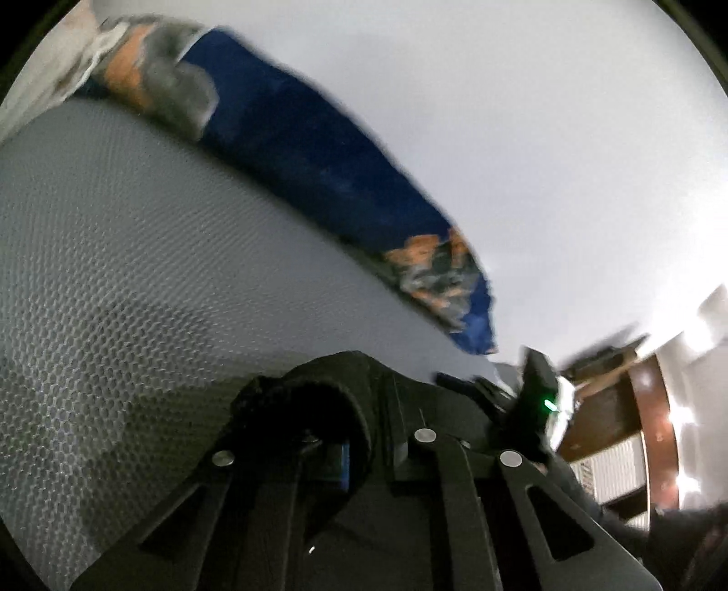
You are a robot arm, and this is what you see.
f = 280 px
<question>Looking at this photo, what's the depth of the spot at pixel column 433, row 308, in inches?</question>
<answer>17.6 in.</answer>
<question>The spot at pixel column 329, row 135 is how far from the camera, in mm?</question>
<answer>213 mm.</answer>
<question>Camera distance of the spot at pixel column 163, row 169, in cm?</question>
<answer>15.7 cm.</answer>
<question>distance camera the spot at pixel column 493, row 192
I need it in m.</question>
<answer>0.384 m.</answer>
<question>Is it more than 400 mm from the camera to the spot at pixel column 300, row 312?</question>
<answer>Nope.</answer>
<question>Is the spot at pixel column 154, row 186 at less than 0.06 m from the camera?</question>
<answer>Nope.</answer>
